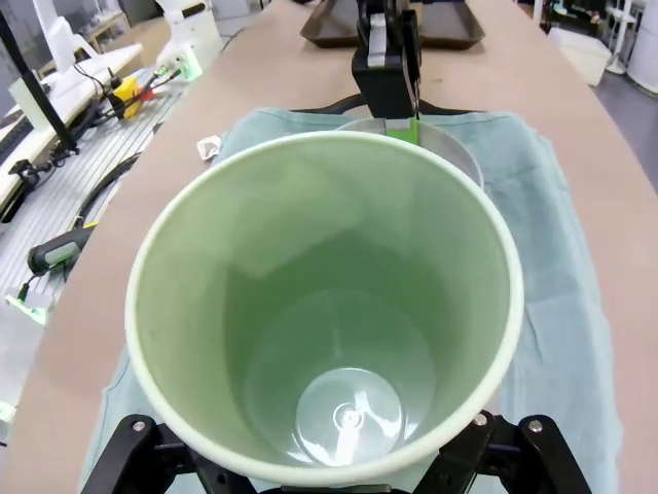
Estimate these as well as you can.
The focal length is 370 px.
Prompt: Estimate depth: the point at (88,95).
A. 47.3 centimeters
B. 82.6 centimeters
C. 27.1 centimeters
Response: B

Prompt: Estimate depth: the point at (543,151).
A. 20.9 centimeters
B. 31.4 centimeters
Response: B

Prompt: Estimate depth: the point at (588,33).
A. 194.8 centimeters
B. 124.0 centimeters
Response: A

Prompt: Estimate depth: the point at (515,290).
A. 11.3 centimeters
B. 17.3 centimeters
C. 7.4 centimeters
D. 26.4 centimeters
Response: C

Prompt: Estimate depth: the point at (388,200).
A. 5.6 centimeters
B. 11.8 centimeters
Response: B

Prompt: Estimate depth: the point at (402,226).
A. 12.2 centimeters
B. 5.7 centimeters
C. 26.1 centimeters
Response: A

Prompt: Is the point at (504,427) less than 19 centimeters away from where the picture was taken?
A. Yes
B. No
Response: A

